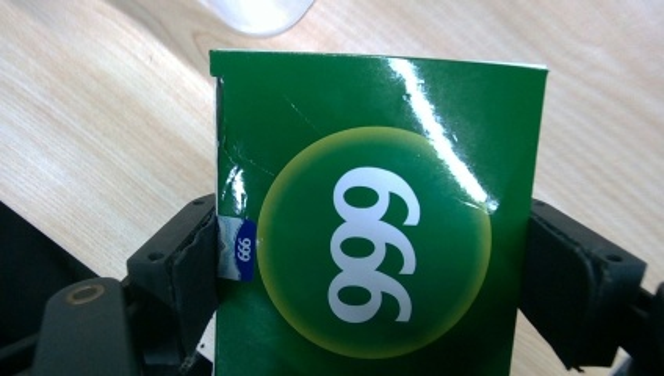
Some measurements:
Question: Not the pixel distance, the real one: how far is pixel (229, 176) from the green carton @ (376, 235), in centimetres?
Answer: 3.7 centimetres.

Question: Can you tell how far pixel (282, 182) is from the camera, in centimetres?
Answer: 7.8 centimetres.

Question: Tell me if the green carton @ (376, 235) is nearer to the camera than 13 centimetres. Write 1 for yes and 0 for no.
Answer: 1

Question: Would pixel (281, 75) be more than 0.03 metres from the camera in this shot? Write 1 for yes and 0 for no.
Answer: 1

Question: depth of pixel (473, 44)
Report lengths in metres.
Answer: 0.180 metres.

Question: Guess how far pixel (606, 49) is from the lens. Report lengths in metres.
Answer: 0.180 metres.

